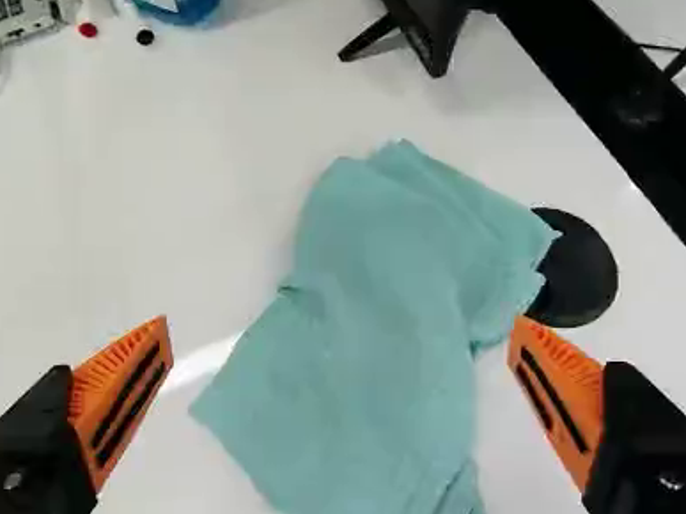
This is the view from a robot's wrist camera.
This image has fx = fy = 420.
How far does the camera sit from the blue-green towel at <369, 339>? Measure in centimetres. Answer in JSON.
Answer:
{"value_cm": 27.0}
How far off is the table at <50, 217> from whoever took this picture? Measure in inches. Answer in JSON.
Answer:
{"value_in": 12.8}
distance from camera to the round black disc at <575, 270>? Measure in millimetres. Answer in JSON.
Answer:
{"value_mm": 309}
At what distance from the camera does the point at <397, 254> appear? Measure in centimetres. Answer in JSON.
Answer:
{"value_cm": 28.6}
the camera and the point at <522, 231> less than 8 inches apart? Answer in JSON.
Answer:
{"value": false}
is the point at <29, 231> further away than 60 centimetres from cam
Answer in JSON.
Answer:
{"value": false}
